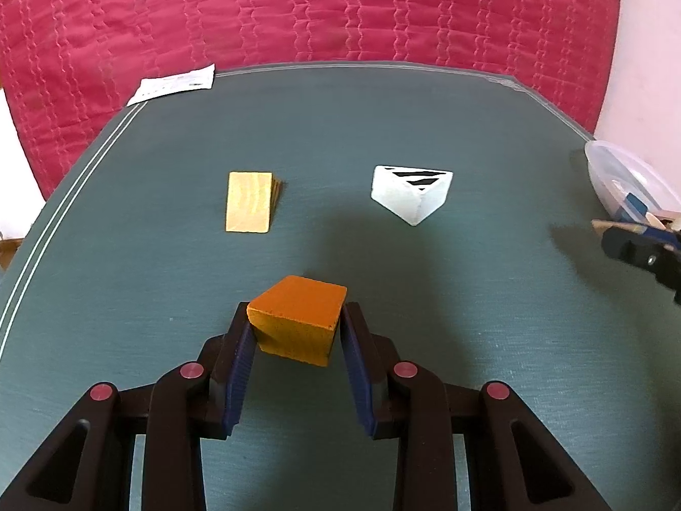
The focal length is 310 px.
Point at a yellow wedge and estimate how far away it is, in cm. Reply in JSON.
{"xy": [250, 202], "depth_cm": 20.9}
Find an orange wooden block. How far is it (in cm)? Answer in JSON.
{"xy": [297, 317], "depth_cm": 10.0}
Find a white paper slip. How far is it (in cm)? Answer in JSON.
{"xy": [173, 83], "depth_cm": 45.8}
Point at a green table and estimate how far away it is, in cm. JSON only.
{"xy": [452, 329], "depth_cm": 15.0}
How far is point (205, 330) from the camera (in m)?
0.157
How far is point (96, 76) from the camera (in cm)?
49.1
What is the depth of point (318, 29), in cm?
50.1
